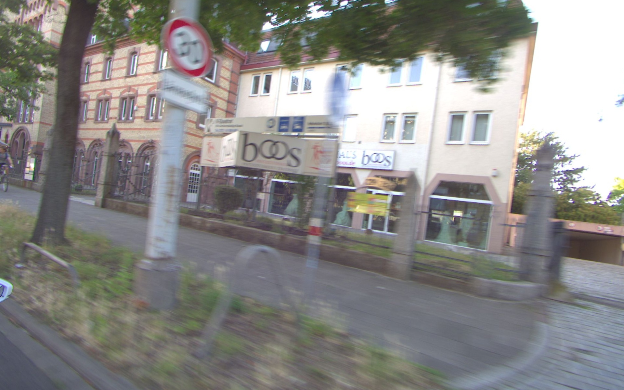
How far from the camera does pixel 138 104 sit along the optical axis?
72.6 ft

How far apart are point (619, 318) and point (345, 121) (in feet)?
17.5

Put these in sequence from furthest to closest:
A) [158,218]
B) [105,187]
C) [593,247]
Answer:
1. [593,247]
2. [105,187]
3. [158,218]

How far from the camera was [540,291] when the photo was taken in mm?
5847

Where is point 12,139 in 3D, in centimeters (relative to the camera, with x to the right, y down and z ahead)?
(-2670, -547, 2846)

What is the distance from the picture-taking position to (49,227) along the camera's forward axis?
16.7 ft

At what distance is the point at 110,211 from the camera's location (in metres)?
11.5

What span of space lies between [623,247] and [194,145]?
31055 millimetres

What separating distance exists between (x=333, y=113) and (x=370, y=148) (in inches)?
599

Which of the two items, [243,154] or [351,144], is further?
[351,144]

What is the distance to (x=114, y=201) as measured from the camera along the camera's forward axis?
1171 centimetres

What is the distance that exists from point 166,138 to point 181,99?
60.8 ft

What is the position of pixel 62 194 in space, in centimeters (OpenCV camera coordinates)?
(-404, -15, 517)

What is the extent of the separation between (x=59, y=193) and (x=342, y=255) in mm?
5164

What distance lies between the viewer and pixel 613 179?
4924cm

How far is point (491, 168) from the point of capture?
15091 mm

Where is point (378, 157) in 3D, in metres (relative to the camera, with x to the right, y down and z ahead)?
(3.59, -2.47, 17.84)

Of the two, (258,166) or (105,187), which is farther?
(105,187)

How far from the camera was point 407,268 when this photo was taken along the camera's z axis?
6.07 metres

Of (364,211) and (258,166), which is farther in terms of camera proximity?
(258,166)

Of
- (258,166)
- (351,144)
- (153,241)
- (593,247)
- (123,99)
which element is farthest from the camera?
(593,247)

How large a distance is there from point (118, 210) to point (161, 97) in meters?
10.0

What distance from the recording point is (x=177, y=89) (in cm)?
340
